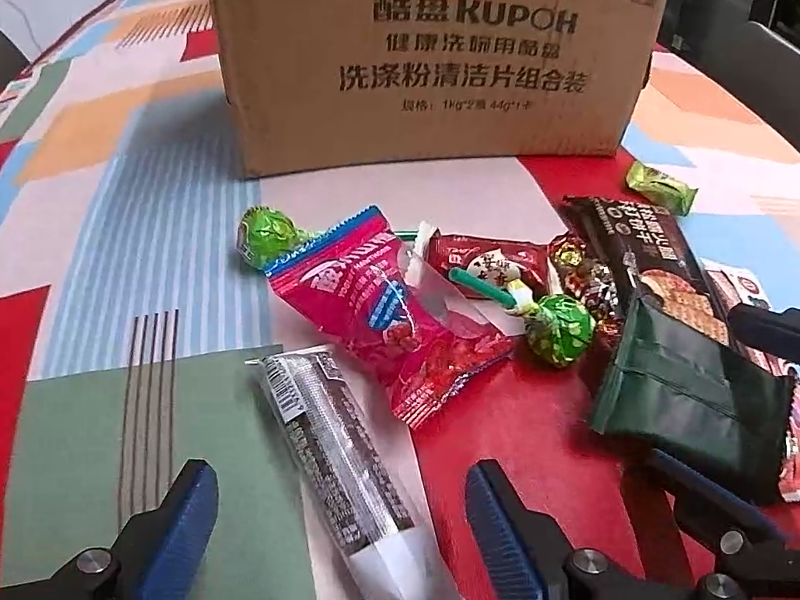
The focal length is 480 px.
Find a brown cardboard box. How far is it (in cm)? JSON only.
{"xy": [391, 18], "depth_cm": 16.8}
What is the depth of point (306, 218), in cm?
21.2
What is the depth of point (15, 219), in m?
0.232
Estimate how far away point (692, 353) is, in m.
0.132
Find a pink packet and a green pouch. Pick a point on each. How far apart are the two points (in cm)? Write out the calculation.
Pink packet: pixel (422, 345), depth ≈ 14.1 cm
Green pouch: pixel (677, 391), depth ≈ 12.9 cm
Offset across the image ≈ 8.8 cm
Depth offset = 14.1 - 12.9 = 1.2 cm
Straight-line distance = sqrt(offset across the image^2 + depth offset^2) = sqrt(8.8^2 + 1.2^2) = 8.9 cm
